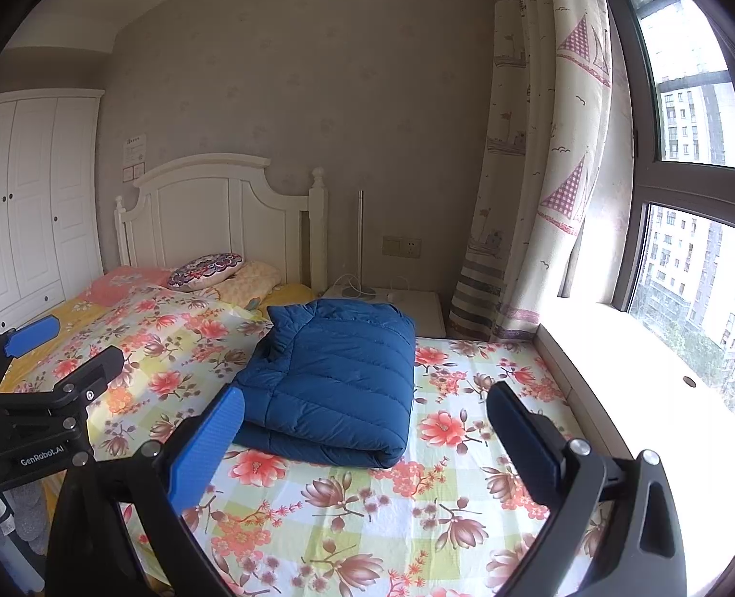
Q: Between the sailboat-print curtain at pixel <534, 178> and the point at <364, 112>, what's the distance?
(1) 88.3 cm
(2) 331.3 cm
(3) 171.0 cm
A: (1)
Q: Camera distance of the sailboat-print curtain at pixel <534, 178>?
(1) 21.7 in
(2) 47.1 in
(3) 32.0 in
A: (1)
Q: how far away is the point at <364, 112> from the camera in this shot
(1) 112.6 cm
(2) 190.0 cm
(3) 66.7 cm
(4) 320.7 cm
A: (1)
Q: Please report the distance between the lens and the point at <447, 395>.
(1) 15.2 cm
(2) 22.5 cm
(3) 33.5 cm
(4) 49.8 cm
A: (4)
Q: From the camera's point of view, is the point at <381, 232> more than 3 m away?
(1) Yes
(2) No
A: (2)
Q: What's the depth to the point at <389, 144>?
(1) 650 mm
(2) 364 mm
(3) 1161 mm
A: (3)
